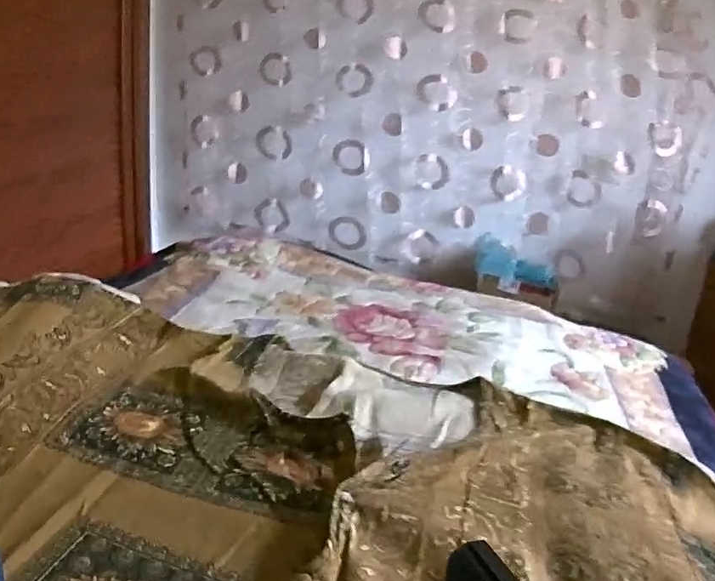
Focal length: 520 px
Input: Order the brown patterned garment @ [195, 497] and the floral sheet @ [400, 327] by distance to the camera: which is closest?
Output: brown patterned garment
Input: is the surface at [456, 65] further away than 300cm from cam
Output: No
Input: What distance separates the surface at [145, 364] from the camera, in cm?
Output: 41.5
